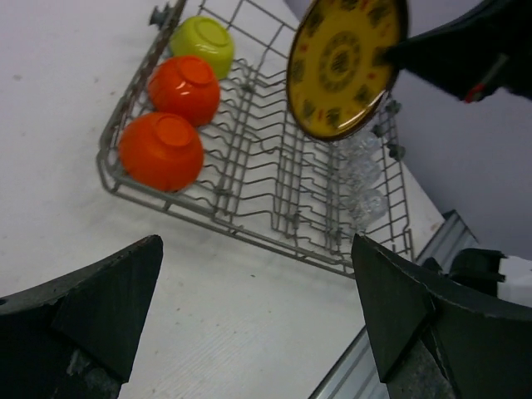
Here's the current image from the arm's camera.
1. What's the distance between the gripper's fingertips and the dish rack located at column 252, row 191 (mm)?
approximately 356mm
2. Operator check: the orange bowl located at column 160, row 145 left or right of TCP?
left
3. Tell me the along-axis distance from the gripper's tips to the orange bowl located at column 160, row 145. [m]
approximately 0.227m
